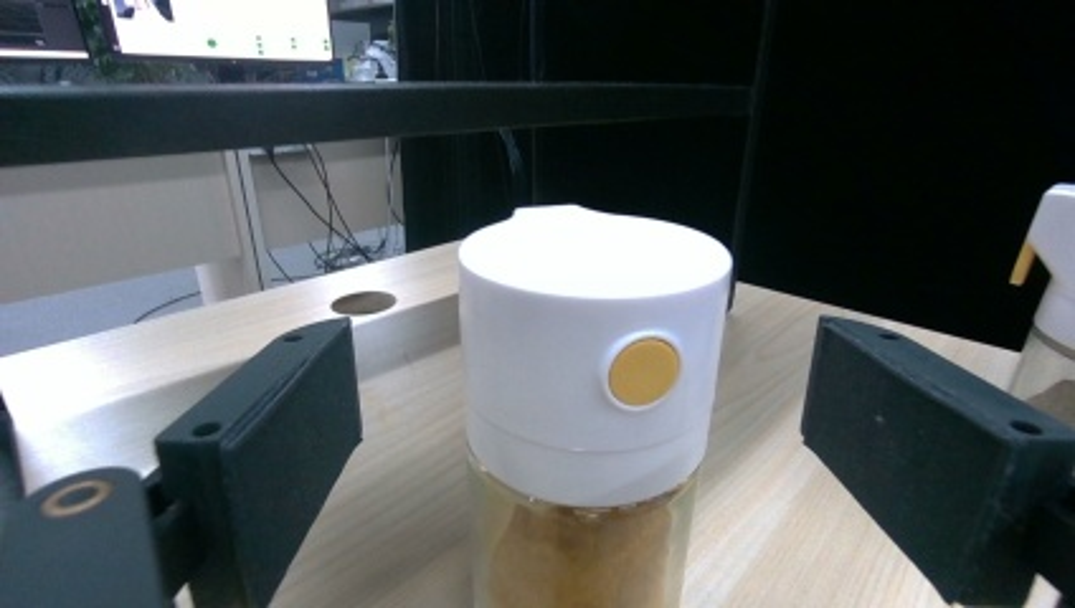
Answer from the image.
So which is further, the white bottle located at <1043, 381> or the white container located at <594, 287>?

The white bottle.

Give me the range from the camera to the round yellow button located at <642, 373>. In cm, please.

10.8 cm.

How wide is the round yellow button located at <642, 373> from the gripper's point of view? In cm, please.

1.5 cm.

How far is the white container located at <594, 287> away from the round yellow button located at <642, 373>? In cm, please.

2.0 cm.

